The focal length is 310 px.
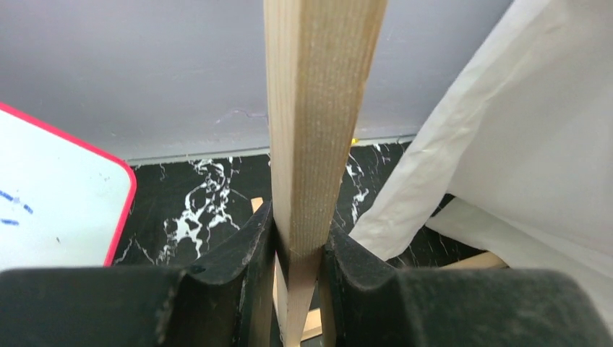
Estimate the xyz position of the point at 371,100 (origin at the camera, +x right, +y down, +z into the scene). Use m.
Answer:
(0.089, -0.096, 0.393)

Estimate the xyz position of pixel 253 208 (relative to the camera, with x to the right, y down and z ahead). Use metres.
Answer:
(-0.053, 0.036, 0.348)

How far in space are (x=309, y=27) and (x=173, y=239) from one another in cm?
32.0

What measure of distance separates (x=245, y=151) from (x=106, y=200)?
6.56 inches

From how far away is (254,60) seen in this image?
329 millimetres

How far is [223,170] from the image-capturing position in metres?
0.377

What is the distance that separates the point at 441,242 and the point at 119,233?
12.58 inches

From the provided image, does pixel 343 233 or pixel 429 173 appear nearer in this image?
pixel 343 233

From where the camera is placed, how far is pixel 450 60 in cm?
36.6

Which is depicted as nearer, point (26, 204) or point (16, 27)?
point (26, 204)

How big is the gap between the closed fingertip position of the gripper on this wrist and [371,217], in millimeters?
78

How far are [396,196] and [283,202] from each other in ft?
0.419

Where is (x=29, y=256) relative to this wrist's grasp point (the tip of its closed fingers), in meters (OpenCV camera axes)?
(-0.194, 0.041, 0.074)

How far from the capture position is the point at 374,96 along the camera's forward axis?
1.273 ft

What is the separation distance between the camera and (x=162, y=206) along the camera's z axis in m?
0.345

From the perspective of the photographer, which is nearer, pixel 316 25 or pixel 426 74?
pixel 316 25

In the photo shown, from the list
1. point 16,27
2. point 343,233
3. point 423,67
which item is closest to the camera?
point 343,233

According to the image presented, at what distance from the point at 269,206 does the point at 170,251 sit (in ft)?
0.726

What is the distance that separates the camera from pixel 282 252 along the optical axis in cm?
11.7

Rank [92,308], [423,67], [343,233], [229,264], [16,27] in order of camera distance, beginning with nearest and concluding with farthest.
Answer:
[92,308] → [229,264] → [343,233] → [16,27] → [423,67]

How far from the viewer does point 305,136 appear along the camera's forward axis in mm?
61

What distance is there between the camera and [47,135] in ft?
0.841

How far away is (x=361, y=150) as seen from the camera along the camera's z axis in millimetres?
408

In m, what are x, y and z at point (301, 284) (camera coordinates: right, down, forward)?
(0.000, 0.043, 0.124)

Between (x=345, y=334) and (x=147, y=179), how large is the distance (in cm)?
35.5

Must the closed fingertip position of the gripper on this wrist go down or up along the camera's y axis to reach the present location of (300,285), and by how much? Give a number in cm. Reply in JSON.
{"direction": "down", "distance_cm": 2.6}

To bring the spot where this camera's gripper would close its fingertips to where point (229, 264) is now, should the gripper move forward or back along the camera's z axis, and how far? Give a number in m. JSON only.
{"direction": "back", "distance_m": 0.069}
